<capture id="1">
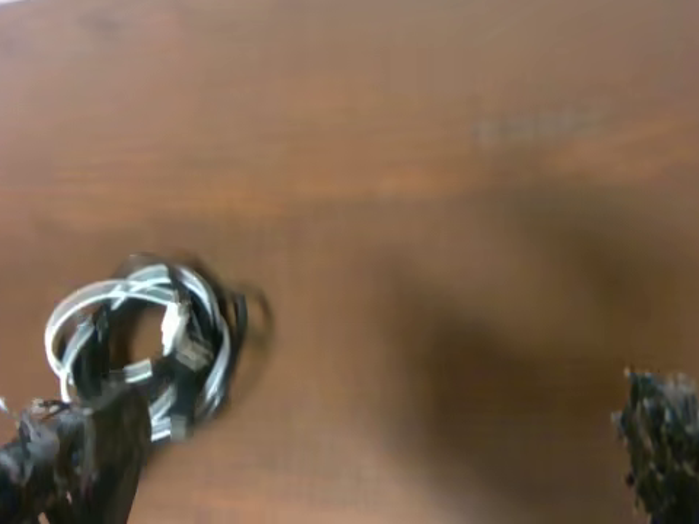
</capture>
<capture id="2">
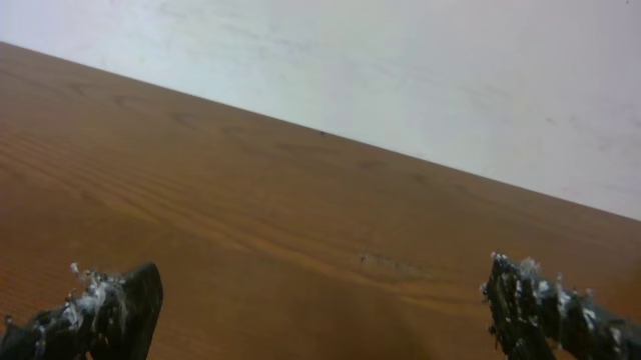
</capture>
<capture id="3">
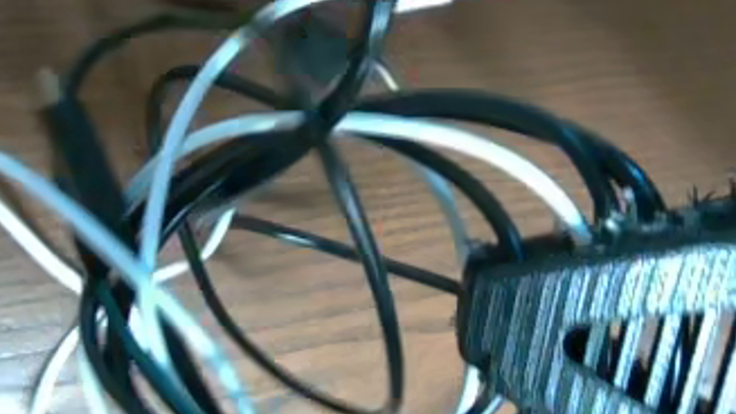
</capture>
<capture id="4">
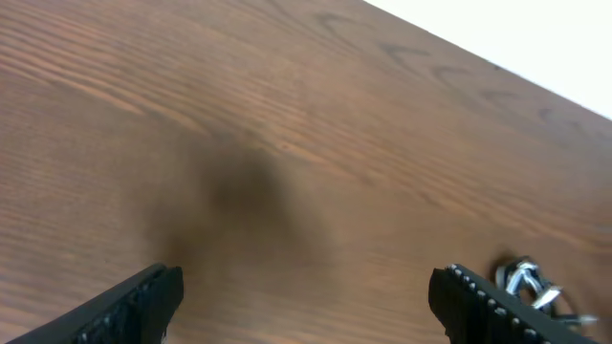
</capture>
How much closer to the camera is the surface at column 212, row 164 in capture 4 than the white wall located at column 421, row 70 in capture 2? 23.0 cm
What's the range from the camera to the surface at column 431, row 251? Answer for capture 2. about 38.6 cm
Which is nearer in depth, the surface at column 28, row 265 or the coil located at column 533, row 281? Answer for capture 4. the surface at column 28, row 265
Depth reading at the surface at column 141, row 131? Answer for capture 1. about 37.1 cm
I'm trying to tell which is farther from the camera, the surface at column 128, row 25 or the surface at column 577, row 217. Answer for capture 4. the surface at column 577, row 217
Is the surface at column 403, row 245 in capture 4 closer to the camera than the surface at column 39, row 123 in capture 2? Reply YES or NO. YES
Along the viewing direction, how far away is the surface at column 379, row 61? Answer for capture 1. about 34.9 cm
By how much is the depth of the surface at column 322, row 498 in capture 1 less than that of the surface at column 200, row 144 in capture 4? 8.0 cm
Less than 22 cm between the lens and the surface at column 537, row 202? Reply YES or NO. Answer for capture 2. NO
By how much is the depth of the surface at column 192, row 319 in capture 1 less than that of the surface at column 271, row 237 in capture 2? 10.5 cm
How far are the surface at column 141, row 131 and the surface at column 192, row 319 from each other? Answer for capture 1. about 19.7 cm
